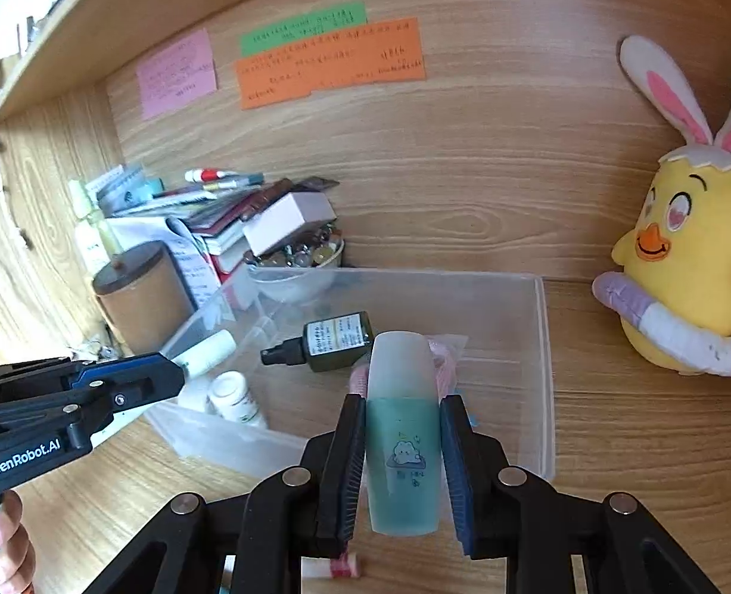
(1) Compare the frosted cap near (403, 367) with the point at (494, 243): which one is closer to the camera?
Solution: The frosted cap near (403, 367)
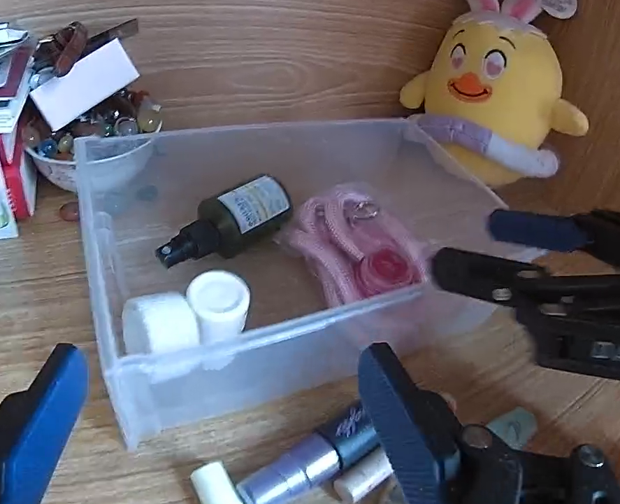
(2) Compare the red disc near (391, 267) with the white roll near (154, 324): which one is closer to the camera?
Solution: The white roll
